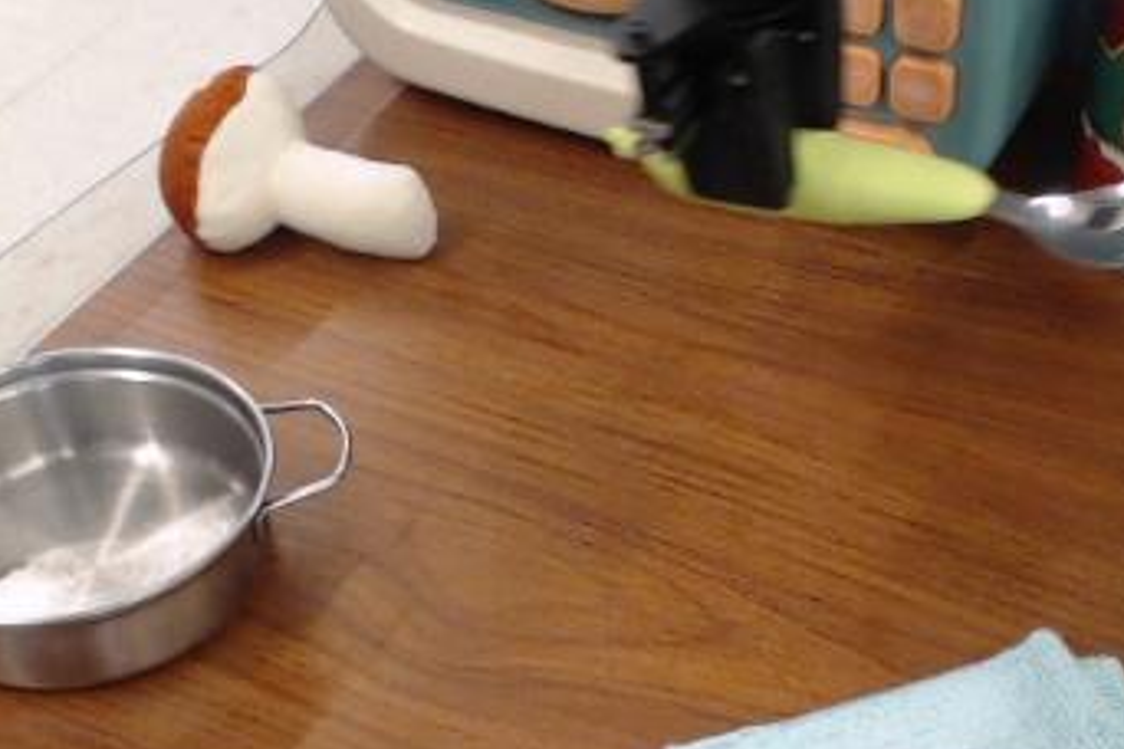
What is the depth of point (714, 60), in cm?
44.5
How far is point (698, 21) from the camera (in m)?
0.42
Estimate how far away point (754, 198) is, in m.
0.48
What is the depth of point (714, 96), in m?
0.45
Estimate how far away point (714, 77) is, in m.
0.45
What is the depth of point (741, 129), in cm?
47.0
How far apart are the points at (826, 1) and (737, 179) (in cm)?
4.6
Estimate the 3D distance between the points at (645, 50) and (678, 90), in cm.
2.1
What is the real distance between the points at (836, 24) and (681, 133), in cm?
6.6
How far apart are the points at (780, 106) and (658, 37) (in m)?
0.05
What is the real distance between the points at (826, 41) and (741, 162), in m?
0.04
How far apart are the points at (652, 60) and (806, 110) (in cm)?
8.7
